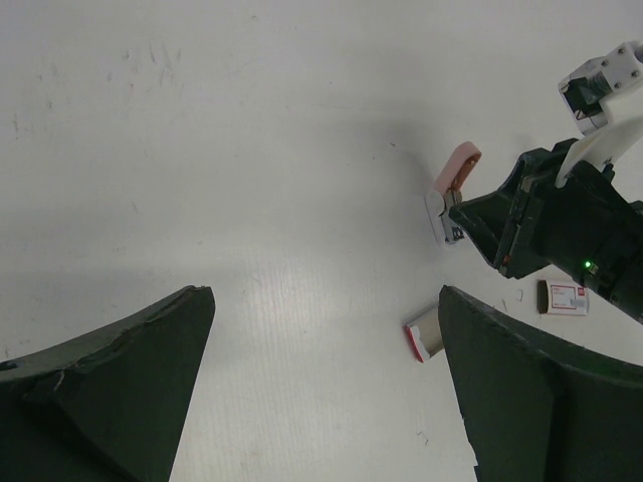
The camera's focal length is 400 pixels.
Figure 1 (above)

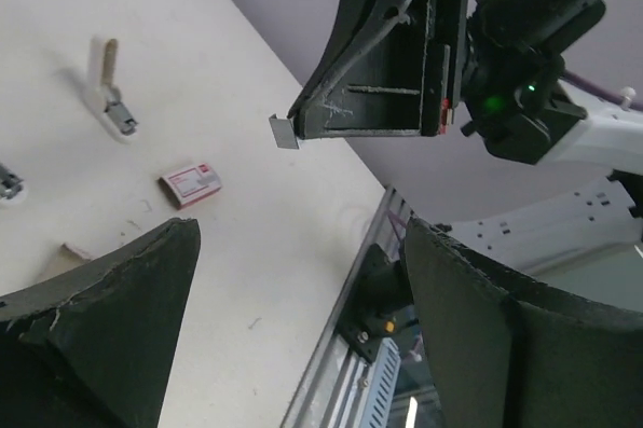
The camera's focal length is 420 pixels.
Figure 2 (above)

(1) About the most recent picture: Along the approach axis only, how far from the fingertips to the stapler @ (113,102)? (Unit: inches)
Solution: Around 9.8 inches to go.
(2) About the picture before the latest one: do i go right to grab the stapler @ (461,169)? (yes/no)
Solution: Yes
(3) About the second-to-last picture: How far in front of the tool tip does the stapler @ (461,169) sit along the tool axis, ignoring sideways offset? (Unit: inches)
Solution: 8.0 inches from the fingertips.
